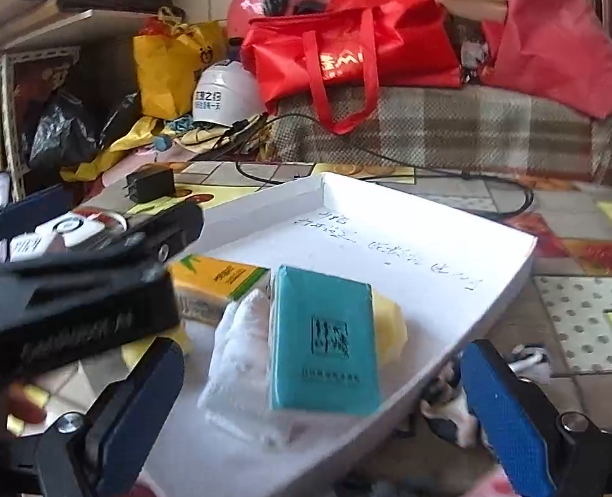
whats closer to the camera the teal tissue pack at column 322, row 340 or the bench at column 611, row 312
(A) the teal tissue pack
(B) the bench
A
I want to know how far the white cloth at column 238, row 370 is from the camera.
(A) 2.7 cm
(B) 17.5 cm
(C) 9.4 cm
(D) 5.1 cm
B
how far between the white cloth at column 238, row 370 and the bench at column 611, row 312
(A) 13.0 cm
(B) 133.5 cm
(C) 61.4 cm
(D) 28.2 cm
D
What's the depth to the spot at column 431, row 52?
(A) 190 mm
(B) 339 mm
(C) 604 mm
C
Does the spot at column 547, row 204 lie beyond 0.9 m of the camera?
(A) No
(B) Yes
A
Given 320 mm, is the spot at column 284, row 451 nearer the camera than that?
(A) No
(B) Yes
B
